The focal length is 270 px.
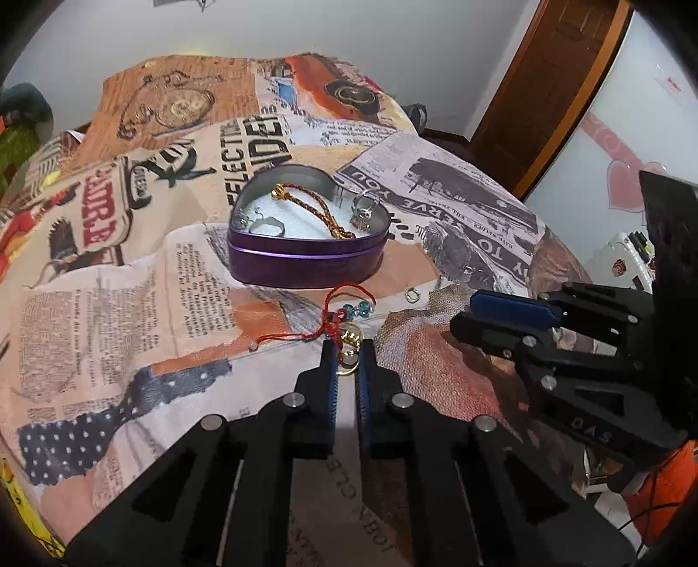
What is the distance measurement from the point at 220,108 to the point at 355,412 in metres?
0.55

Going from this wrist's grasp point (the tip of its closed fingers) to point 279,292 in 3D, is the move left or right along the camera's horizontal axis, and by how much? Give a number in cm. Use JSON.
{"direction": "left", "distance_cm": 3.9}

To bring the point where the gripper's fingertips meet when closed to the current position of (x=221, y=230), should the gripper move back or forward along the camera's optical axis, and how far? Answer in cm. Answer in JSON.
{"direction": "forward", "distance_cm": 3.6}

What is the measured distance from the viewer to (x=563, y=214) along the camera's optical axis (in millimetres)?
858

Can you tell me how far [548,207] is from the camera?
926 mm

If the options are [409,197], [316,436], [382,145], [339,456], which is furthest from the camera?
[382,145]

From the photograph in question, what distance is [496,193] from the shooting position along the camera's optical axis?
291 millimetres

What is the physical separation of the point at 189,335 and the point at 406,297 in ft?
0.44

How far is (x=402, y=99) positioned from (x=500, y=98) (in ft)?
2.61

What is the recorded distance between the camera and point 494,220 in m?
0.25

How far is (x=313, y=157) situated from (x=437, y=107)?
1.92 meters

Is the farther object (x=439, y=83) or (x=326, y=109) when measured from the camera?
(x=439, y=83)

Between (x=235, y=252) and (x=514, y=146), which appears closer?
(x=235, y=252)

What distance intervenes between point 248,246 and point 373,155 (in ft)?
0.71

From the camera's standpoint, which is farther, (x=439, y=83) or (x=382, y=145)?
(x=439, y=83)

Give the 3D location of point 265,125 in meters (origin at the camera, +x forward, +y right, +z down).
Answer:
(0.253, -0.095, -0.174)

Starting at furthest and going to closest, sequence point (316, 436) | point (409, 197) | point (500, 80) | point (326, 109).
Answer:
point (500, 80), point (326, 109), point (409, 197), point (316, 436)

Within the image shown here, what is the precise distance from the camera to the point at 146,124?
1.086 feet

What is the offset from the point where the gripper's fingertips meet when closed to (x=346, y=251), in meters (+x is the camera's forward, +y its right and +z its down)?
(0.013, -0.002, -0.051)

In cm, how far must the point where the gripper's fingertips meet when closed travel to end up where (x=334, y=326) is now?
1.5

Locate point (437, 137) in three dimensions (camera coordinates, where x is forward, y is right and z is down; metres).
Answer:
(1.859, 0.701, -1.157)

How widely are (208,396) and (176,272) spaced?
76 mm

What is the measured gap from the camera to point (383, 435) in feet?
0.23

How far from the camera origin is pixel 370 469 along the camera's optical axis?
89mm

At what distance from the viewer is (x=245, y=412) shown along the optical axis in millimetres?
102

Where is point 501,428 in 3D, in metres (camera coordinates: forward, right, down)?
(0.062, 0.045, 0.044)

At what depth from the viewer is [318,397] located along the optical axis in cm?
8.5
